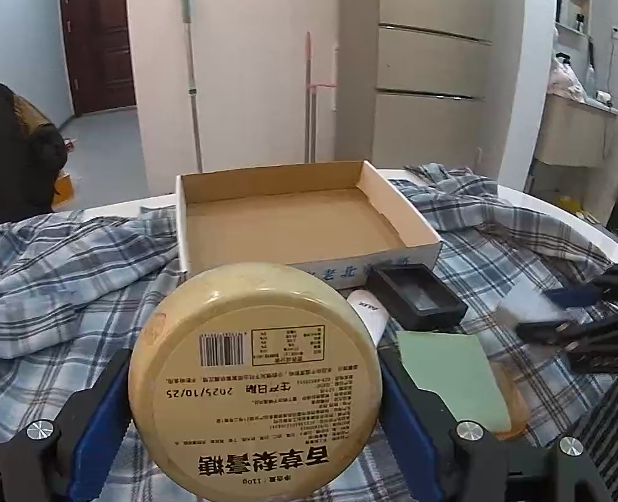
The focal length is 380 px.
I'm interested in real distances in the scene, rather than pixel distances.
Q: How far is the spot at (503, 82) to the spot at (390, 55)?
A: 2.4 feet
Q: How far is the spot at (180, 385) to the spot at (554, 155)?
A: 7.4 feet
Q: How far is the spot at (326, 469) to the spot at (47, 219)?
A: 1.6 feet
